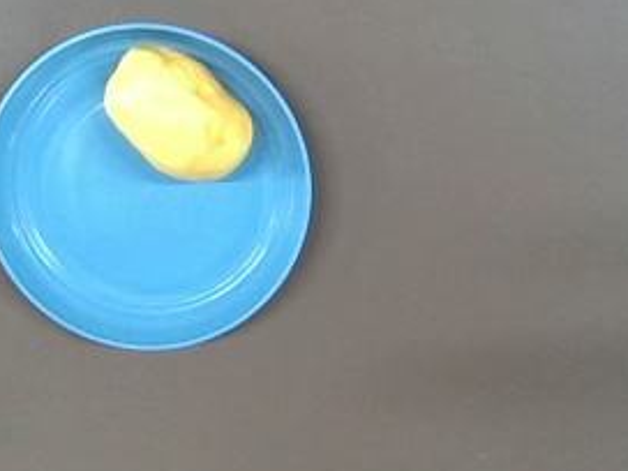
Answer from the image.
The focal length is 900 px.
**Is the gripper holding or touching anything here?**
No gripper is visible in the photo, and nothing can be seen being held.

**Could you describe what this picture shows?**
A lumpy yellow object that looks like a potato rests near the upper edge of a round blue plate. The plate sits at the left on a plain grayish-brown surface, and the rest of the surface is empty.

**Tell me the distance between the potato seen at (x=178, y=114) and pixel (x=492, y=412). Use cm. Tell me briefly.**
The distance from the potato seen at (x=178, y=114) to pixel (x=492, y=412) is 28.7 cm.

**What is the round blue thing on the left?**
It's a blue plate with a raised rim.

